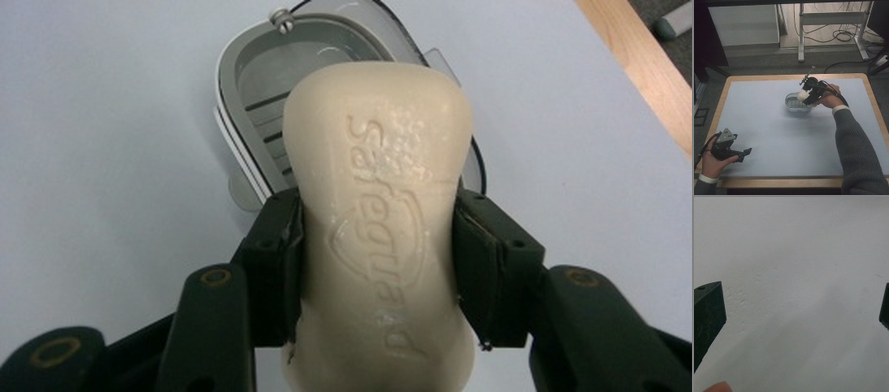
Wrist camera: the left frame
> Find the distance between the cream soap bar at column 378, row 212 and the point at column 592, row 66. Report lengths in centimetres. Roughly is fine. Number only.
23
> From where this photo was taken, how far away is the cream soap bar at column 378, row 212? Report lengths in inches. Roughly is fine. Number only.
3
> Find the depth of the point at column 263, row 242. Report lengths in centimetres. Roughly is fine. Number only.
7
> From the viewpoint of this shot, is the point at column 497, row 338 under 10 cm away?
yes
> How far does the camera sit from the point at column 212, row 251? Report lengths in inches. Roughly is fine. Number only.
7
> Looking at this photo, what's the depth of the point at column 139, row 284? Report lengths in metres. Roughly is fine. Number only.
0.18
